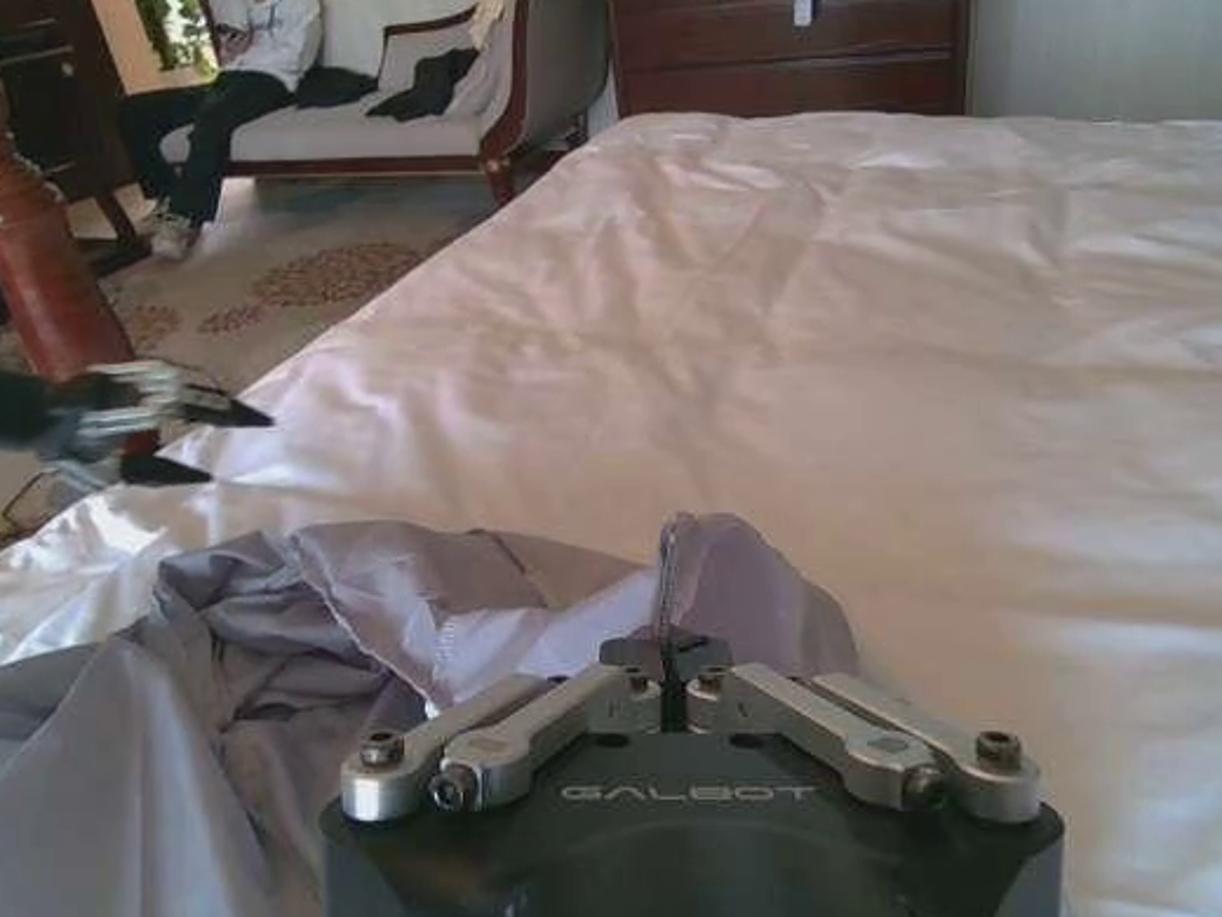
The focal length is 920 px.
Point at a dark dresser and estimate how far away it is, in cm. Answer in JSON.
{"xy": [708, 41], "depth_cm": 304.0}
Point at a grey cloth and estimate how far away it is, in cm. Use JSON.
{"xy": [92, 812], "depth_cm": 42.6}
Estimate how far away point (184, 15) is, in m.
4.75
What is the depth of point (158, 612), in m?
0.57
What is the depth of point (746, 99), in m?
3.08
